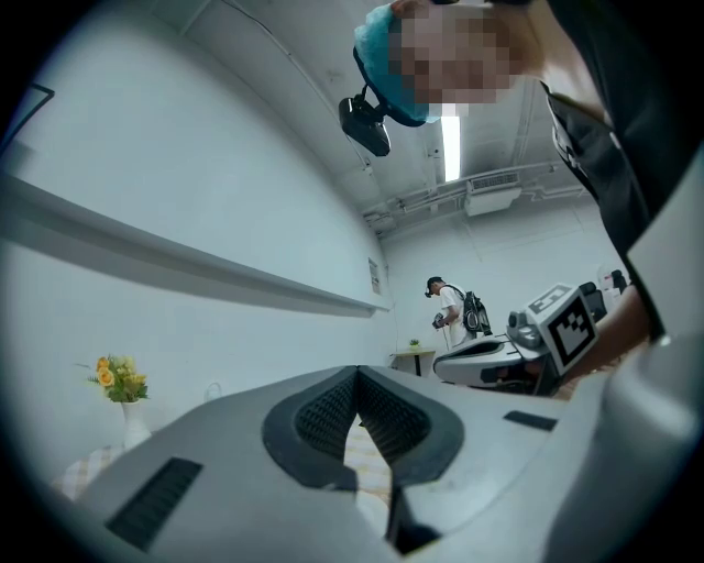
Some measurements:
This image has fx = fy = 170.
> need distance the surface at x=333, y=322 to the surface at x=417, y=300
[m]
approximately 1.897 m
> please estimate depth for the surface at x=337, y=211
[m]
approximately 1.852 m
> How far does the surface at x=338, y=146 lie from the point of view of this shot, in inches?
approximately 63.5 in
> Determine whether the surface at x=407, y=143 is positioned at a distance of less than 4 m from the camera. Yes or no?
yes
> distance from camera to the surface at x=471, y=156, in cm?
approximately 187.2 cm
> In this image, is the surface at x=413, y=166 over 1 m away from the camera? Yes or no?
yes
